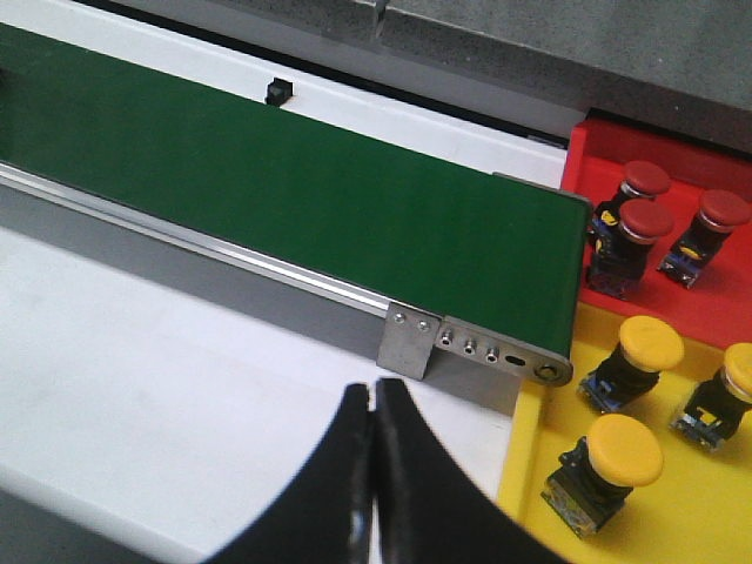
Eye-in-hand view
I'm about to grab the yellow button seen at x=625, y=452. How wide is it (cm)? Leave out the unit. 3.5
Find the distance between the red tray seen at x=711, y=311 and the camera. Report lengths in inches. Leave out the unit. 18.2
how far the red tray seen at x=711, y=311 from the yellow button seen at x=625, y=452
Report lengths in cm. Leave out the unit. 23.2
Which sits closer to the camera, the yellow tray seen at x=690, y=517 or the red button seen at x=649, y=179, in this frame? yellow tray
